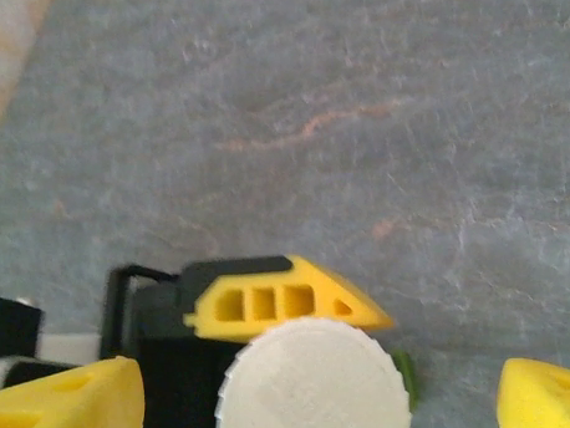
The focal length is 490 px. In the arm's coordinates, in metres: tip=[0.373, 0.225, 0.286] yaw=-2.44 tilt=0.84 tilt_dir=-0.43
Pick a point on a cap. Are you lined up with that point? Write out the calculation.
Cap: pixel (314, 408)
Spot straight below the gripper: (345, 377)
Error right in the picture ~ -0.006 m
Error up in the picture ~ -0.005 m
Picture right, in the arm's axes = (cos(yaw), sin(yaw)) = (cos(-2.44), sin(-2.44)) = (-0.764, -0.645)
Picture up, in the arm's axes = (-sin(yaw), cos(yaw)) = (0.645, -0.764)
Move = error right * picture right + error up * picture up = -0.006 * (-0.764, -0.645) + (-0.005) * (0.645, -0.764) = (0.001, 0.008) m
New position = tip + move = (0.373, 0.225) + (0.001, 0.008) = (0.374, 0.233) m
Length of the move = sqrt(0.001**2 + 0.008**2) = 0.008 m
Lined up (within 0.02 m)? 0.008 < 0.02, so yes
